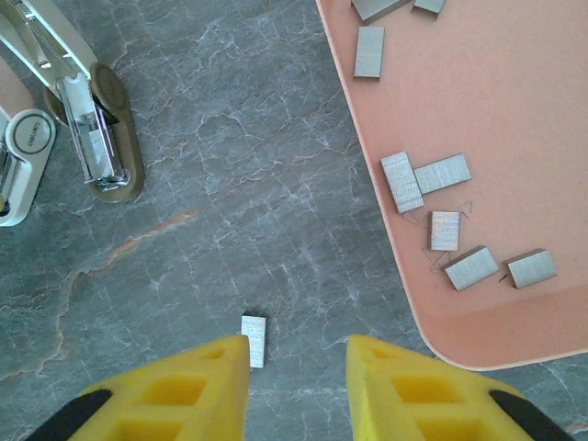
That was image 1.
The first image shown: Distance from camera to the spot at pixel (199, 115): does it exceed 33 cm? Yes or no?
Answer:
No
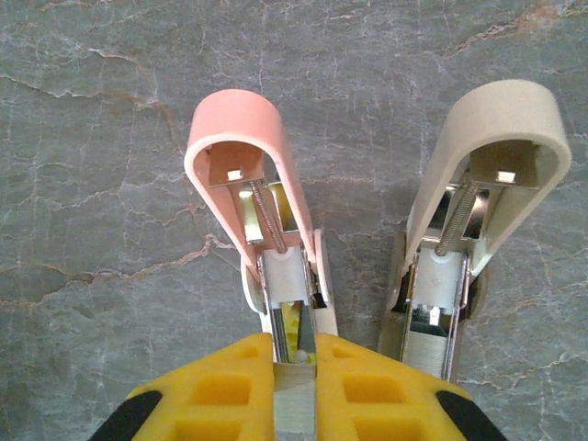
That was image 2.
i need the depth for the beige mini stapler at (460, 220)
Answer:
9.9 cm
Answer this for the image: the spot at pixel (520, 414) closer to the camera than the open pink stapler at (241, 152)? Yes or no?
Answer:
No
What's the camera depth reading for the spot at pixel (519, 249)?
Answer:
12.9 cm
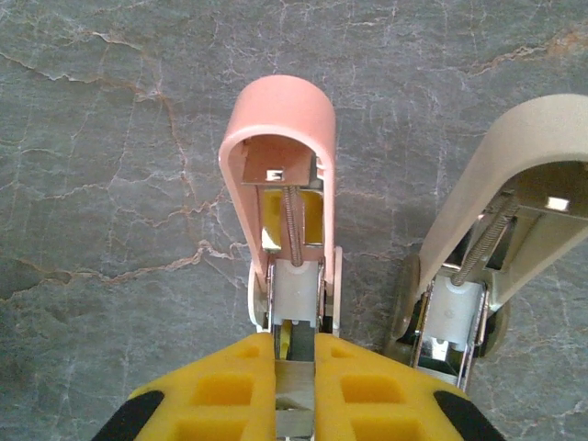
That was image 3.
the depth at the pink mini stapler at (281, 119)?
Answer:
5.9 cm
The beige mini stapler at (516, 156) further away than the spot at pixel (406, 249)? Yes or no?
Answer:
No
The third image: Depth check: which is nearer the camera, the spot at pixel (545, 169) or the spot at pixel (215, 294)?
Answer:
The spot at pixel (545, 169)
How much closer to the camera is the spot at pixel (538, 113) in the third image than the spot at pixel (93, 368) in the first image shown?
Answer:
12.6 cm
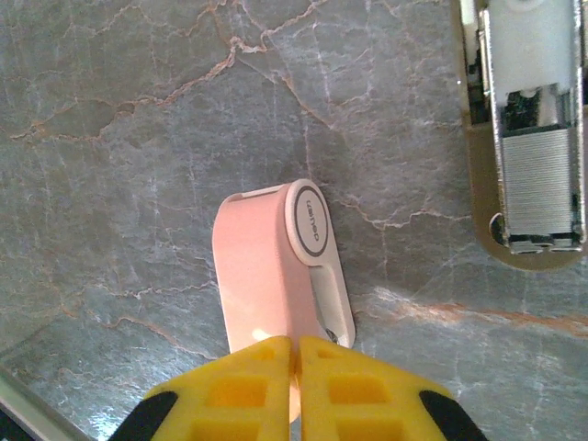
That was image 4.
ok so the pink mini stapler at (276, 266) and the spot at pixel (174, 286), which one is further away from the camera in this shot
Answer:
The spot at pixel (174, 286)
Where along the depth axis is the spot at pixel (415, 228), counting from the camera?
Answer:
10.7 cm
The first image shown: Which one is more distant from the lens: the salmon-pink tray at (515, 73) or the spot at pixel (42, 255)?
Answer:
The spot at pixel (42, 255)
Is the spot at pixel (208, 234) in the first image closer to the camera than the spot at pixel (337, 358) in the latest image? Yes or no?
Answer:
No
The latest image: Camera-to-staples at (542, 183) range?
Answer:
7.6 cm
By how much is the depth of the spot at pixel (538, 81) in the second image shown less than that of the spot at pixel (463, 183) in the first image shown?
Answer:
3.3 cm
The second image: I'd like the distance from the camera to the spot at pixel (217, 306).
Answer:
14.3 cm
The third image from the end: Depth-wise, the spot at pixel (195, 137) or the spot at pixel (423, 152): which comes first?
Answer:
The spot at pixel (195, 137)
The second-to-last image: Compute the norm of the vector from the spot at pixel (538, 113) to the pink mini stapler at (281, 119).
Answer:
4.5 cm
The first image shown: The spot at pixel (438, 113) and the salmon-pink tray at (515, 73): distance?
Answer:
3.9 cm
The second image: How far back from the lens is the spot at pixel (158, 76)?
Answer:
15.4 cm
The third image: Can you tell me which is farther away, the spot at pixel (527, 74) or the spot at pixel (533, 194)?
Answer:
The spot at pixel (527, 74)
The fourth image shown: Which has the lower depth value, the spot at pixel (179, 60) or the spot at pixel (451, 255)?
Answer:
The spot at pixel (451, 255)
